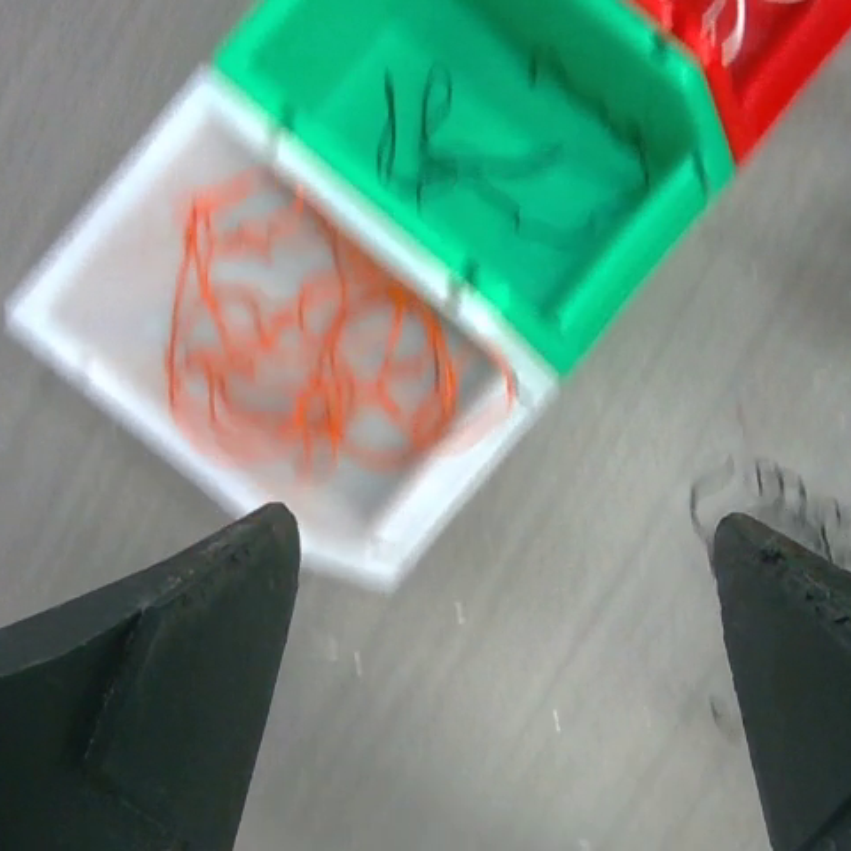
(1) How far past the fingertips, in the pointing direction, is the white bin at (91, 309)? In mm, please.
Solution: 143 millimeters
(2) In which direction and by how much should the end effector translate sideways to align with the white bin at (91, 309)? In mm, please.
Solution: Left 162 millimeters
